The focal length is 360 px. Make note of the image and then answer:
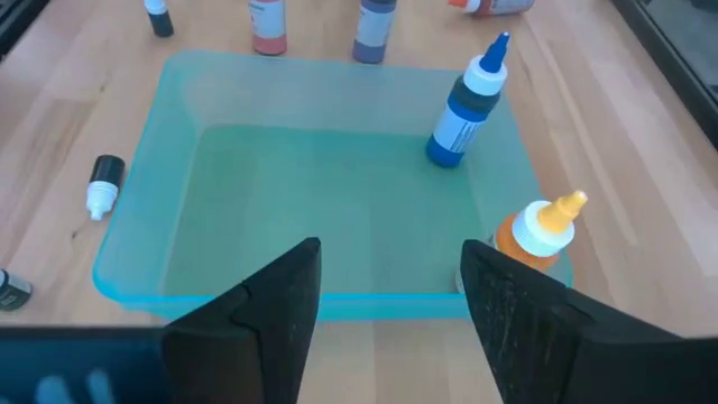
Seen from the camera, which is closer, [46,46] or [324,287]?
[324,287]

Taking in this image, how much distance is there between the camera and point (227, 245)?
259mm

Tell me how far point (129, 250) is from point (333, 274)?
0.415 ft

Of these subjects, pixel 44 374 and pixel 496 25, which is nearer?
pixel 44 374

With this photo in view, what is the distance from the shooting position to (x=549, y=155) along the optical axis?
1.161ft

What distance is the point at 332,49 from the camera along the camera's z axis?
0.394 meters

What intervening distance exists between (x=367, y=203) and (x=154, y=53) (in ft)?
0.853

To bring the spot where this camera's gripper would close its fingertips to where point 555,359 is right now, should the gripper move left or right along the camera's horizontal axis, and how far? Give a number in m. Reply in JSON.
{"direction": "right", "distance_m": 0.025}

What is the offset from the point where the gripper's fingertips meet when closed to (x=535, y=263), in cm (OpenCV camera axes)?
(8.6, 1.5, 8.9)

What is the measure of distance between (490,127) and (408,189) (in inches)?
3.60

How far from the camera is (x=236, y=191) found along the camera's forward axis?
0.284 metres

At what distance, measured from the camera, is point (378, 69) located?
0.284 meters

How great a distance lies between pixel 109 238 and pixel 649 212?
0.420 metres

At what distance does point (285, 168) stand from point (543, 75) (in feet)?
1.062

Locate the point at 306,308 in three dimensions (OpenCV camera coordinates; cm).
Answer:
(-1.2, 2.5, 8.5)

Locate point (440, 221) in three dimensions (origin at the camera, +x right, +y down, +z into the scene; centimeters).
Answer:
(6.6, 1.6, 29.5)

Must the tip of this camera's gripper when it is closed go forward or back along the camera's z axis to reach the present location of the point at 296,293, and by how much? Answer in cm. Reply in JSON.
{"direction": "back", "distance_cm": 3.3}

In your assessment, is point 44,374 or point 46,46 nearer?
point 44,374

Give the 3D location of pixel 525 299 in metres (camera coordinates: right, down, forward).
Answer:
(0.034, 0.020, 0.074)

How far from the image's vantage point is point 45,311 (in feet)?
0.722

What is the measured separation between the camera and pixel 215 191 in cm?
28.1

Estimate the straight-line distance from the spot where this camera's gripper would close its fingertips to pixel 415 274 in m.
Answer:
0.165

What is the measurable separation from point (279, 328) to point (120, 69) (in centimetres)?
37.1

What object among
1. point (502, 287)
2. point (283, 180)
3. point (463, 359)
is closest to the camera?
point (502, 287)

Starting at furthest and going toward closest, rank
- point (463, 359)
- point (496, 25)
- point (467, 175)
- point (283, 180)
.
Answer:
1. point (496, 25)
2. point (467, 175)
3. point (283, 180)
4. point (463, 359)

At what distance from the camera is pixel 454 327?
0.823ft

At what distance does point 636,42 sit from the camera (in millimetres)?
493
